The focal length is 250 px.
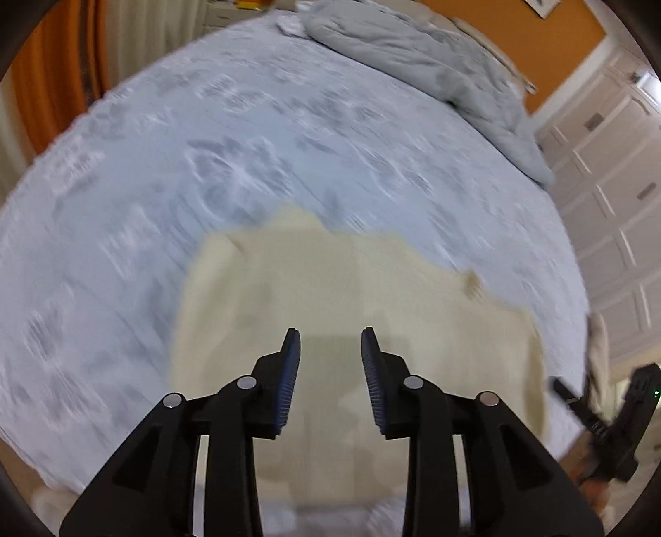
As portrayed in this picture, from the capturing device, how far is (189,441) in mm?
54

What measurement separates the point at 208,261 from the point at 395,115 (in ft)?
1.762

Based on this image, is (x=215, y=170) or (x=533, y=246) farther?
(x=533, y=246)

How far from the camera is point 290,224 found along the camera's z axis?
265mm

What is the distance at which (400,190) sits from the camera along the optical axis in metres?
0.371

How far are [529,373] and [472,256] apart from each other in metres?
0.227

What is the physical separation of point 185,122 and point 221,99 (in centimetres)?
8.8

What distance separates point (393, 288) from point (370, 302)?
3.6cm

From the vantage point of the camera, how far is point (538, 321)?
0.404 m

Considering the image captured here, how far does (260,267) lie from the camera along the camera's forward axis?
23.1cm

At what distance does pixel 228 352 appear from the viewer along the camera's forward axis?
0.623 ft

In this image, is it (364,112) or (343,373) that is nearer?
(343,373)

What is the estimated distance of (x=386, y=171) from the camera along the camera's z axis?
1.240ft

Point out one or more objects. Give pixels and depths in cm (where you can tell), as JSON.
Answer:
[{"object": "crumpled grey duvet", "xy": [422, 58]}, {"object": "pale blue bed cover", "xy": [207, 145], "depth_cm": 26.9}, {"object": "small cream knitted sweater", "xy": [355, 298], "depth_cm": 25.6}]

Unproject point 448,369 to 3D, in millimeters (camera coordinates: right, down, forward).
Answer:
(135, 113, 252)

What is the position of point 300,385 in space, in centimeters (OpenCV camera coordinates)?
(-2.4, 9.8, 19.9)

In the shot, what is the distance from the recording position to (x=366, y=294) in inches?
10.34

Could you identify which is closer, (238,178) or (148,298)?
(148,298)
